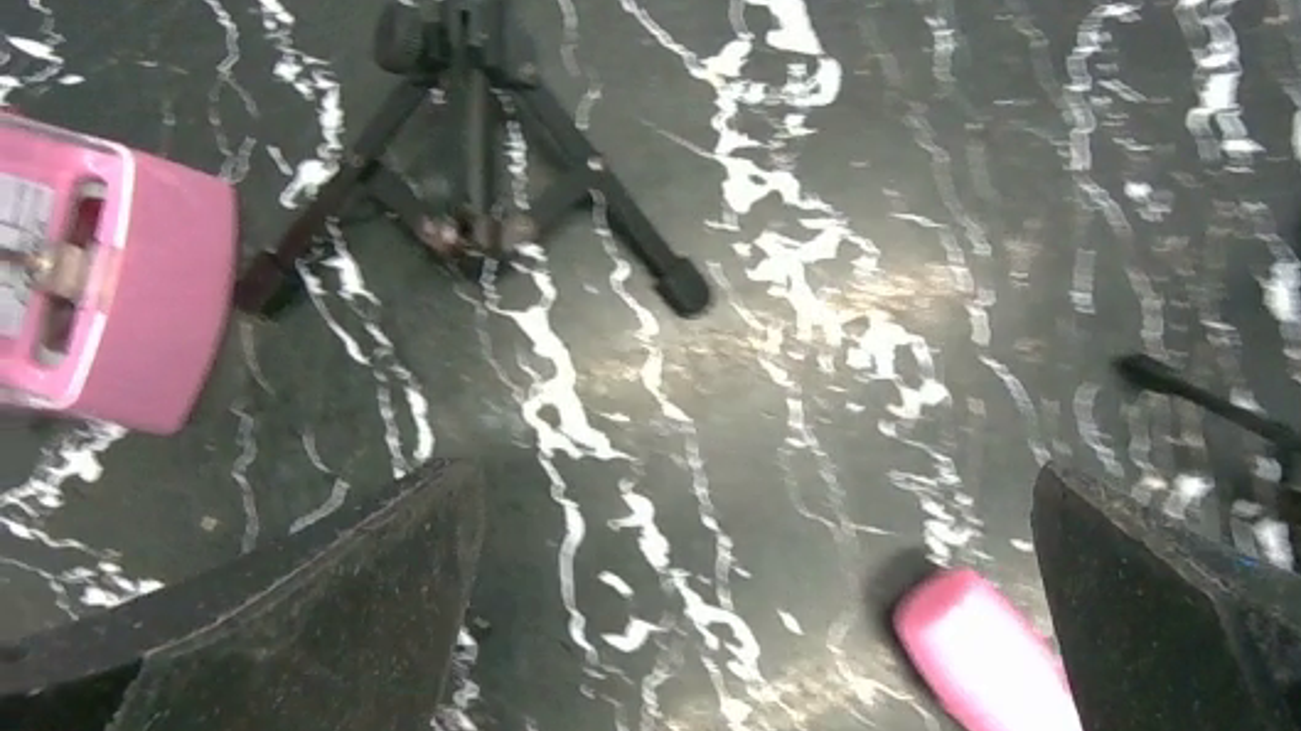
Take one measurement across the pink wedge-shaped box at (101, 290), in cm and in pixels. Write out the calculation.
Real size ≈ 8.0 cm
Edge pixels: (80, 416), (126, 149)
Size in the image = √((126 - 80)² + (416 - 149)²) = 271 px
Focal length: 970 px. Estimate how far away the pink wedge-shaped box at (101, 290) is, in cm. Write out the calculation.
Distance = focal length × real size / size in the image = 970 × 8.0 / 271 = 28.6 cm
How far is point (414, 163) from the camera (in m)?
0.361
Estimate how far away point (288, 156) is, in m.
0.352
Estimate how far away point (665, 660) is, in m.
0.368
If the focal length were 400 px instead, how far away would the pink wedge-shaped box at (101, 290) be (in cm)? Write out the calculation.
Distance = focal length × real size / size in the image = 400 × 8.0 / 271 = 11.8 cm
